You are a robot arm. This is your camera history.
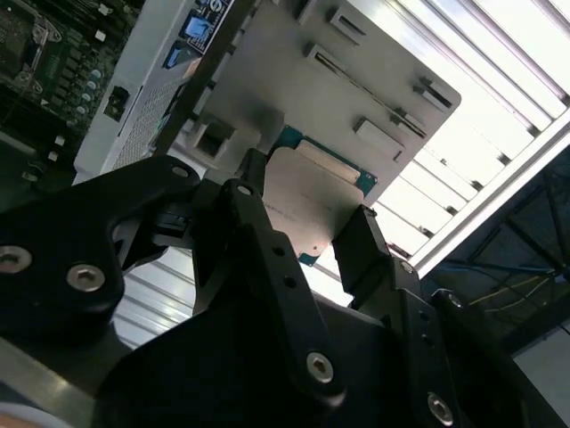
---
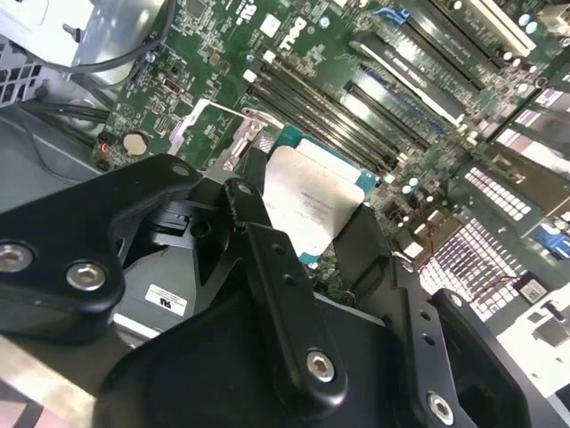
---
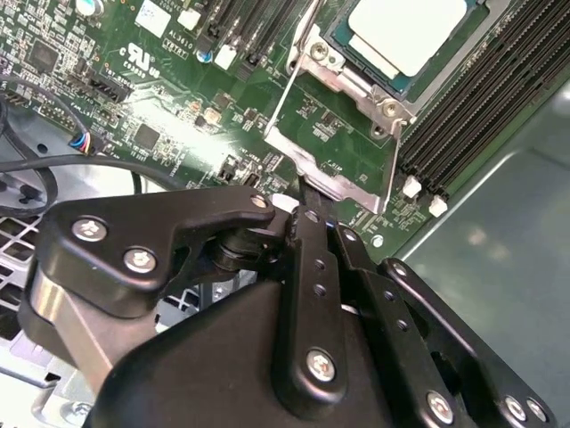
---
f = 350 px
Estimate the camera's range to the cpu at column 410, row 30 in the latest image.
16.3cm
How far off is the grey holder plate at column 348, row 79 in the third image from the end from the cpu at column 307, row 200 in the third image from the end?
24.7cm
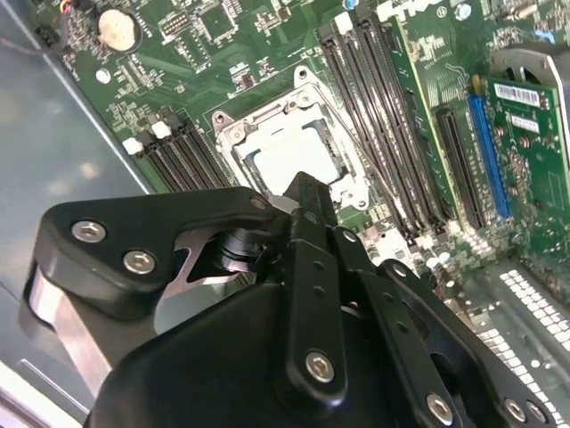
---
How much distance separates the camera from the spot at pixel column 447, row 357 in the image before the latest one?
10.0cm
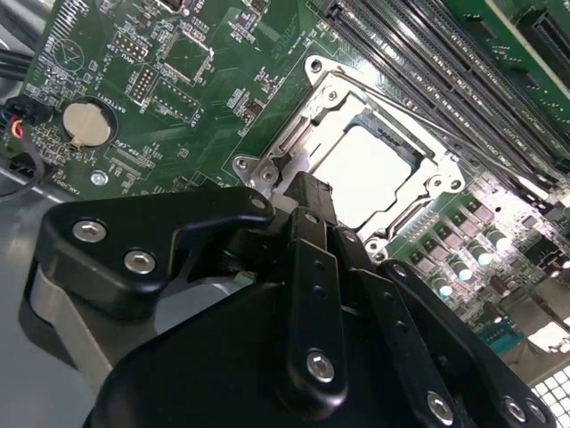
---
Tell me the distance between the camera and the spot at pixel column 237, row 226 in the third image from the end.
11.1cm
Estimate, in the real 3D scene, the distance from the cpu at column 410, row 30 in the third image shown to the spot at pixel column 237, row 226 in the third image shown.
12.7cm
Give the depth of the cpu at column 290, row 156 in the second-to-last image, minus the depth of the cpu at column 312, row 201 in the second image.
7.4cm
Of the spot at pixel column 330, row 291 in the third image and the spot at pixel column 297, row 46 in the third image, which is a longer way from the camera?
the spot at pixel column 297, row 46 in the third image
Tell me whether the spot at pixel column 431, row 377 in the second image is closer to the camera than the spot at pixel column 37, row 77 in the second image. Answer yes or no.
yes
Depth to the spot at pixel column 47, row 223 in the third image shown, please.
6.7cm
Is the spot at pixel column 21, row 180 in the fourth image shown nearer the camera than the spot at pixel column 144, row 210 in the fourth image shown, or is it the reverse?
the spot at pixel column 144, row 210 in the fourth image shown
